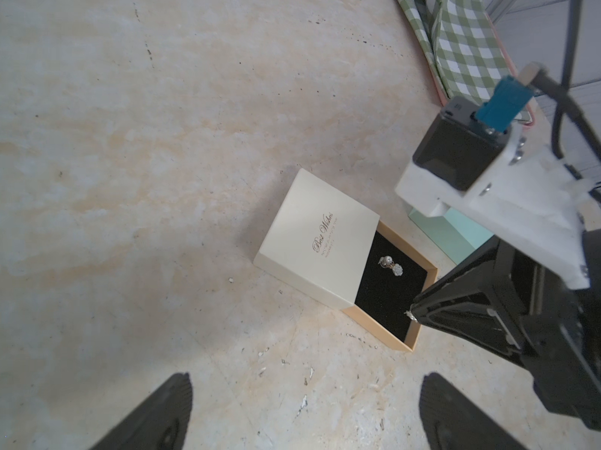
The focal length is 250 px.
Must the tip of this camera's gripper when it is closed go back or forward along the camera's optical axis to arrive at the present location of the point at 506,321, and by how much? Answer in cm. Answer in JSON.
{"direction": "forward", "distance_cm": 3.2}

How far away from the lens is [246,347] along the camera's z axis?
0.204m

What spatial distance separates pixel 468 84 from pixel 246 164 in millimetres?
429

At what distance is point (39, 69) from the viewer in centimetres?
23.3

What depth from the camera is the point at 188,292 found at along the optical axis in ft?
0.671

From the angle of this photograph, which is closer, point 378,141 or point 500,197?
point 500,197

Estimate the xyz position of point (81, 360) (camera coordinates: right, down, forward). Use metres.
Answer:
(-0.151, 0.088, 0.168)

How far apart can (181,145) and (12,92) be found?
5.34 inches

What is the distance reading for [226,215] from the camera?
0.239 m

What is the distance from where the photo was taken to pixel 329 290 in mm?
204

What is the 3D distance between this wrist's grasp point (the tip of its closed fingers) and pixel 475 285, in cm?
11.1

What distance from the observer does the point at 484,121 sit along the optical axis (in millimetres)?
113

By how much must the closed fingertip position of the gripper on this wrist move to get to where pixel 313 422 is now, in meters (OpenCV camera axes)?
(0.011, 0.097, 0.107)

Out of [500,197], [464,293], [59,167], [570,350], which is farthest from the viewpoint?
[59,167]

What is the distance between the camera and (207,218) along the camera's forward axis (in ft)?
0.762

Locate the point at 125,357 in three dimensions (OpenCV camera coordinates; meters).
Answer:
(-0.127, 0.090, 0.176)

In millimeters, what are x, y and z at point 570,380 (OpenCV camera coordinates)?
(112, 60, 101)

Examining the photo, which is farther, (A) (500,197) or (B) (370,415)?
(B) (370,415)

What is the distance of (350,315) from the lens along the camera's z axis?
0.234 m

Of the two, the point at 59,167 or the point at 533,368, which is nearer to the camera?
the point at 533,368

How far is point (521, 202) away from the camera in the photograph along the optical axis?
11.6cm

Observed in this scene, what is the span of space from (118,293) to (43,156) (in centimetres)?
12.6

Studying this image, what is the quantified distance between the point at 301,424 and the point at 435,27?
0.570m

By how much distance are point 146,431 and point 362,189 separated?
282 mm

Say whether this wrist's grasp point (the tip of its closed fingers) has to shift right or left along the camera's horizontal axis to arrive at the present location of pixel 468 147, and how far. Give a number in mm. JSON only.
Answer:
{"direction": "right", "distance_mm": 74}

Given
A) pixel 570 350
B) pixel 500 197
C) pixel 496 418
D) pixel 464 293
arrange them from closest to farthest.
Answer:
pixel 570 350
pixel 500 197
pixel 464 293
pixel 496 418

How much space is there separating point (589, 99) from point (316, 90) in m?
0.566
